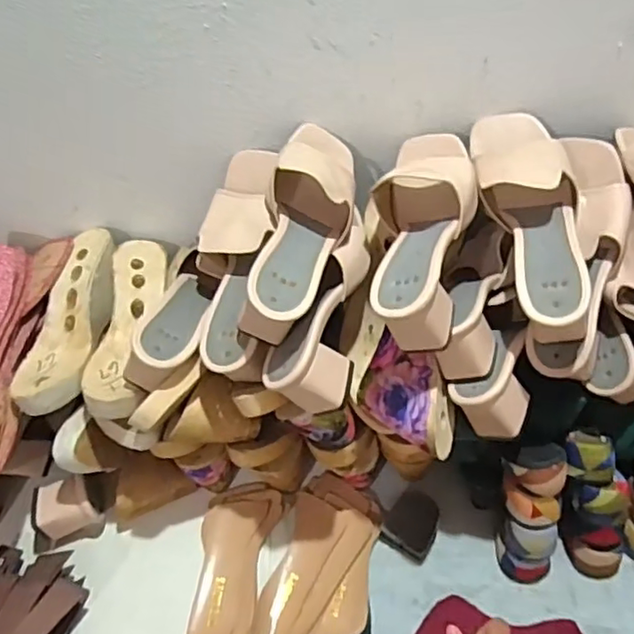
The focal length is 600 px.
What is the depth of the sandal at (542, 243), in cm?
56.9
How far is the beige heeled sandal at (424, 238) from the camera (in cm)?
55.3
